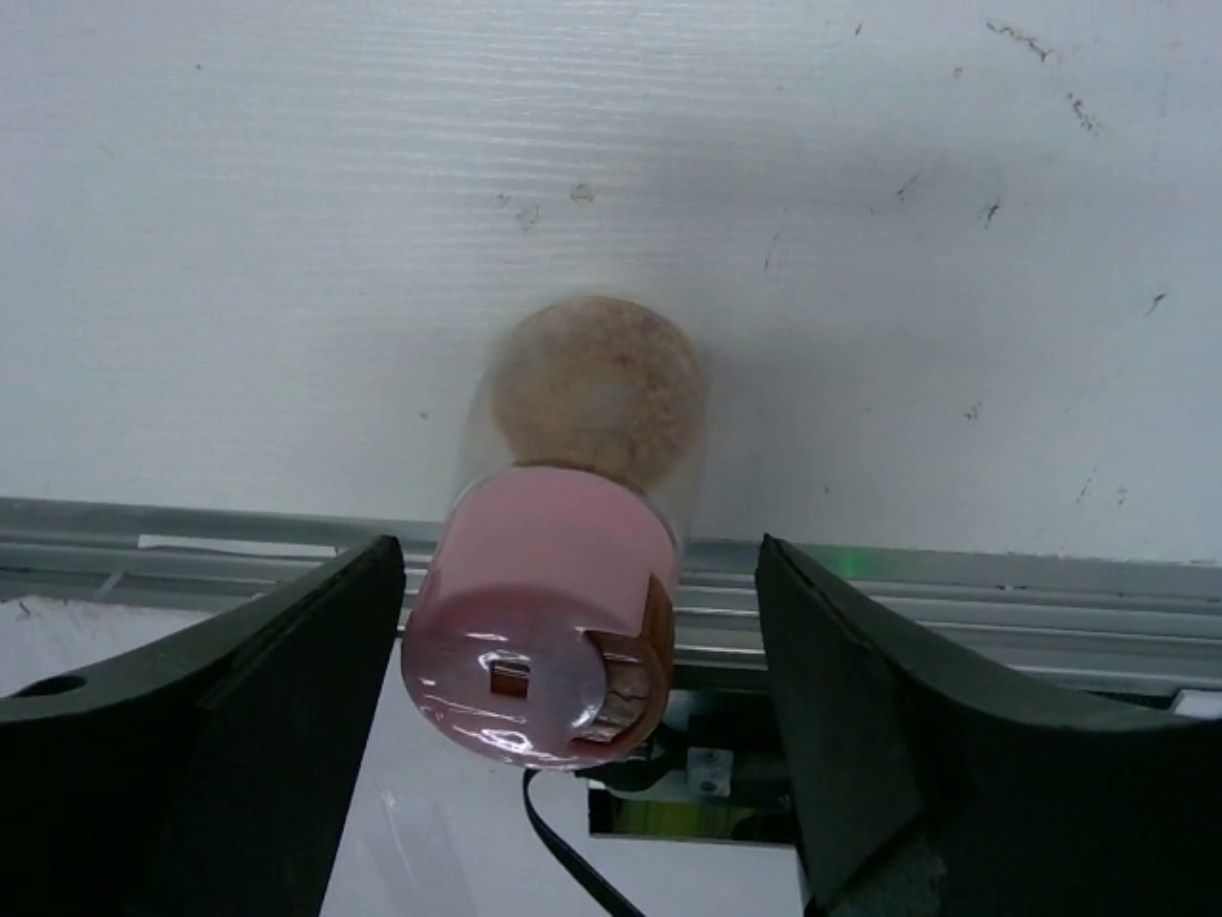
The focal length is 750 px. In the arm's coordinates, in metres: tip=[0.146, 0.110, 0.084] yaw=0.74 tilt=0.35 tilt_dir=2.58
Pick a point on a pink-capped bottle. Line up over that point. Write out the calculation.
Pink-capped bottle: pixel (541, 625)
Where the gripper would land: (580, 553)
Error right in the picture ≈ -0.002 m
Error up in the picture ≈ 0.008 m (as if seen from straight overhead; perspective puts the point's pixel below the landing spot)
Picture right, in the arm's axes = (cos(yaw), sin(yaw)) = (cos(0.74), sin(0.74)) = (0.738, 0.674)
Picture up, in the arm's axes = (-sin(yaw), cos(yaw)) = (-0.674, 0.738)
Move = error right * picture right + error up * picture up = -0.002 * (0.738, 0.674) + 0.008 * (-0.674, 0.738) = (-0.007, 0.005) m
New position = tip + move = (0.146, 0.110) + (-0.007, 0.005) = (0.139, 0.115) m
Length of the move = sqrt((-0.007)^2 + 0.005^2) = 0.009 m
Lined up before the move (within 0.02 m)? 0.009 < 0.02, so yes
